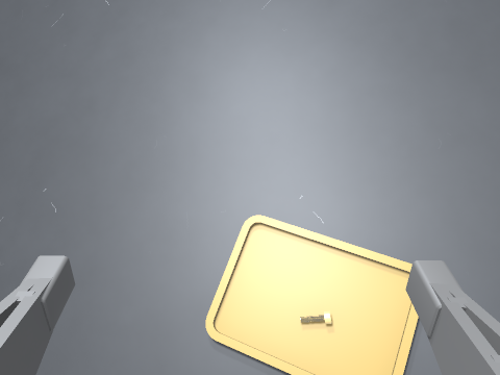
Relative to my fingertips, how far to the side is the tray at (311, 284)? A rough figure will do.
7 centimeters to the right
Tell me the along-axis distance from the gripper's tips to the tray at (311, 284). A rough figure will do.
22 centimeters
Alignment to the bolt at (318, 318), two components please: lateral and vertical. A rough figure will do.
8 centimeters to the right and 22 centimeters down
